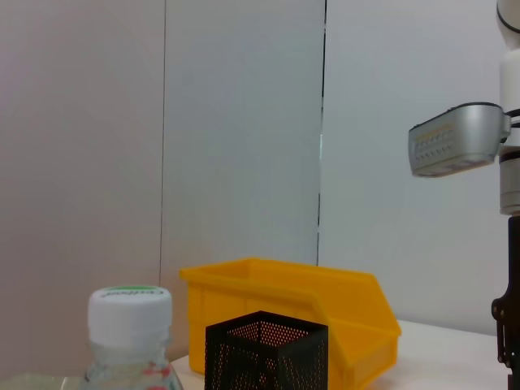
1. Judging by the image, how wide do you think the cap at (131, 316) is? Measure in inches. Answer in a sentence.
A grasp on the cap at (131, 316) requires a jaw opening of about 1.2 inches.
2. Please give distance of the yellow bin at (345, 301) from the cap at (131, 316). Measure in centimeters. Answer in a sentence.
A string stretched from the yellow bin at (345, 301) to the cap at (131, 316) would measure 44.0 centimeters.
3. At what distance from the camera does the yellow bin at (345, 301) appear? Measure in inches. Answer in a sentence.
The distance between the lens and the yellow bin at (345, 301) is 23.3 inches.
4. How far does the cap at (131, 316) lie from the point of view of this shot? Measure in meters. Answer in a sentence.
The camera sees the cap at (131, 316) at a depth of 0.188 meters.
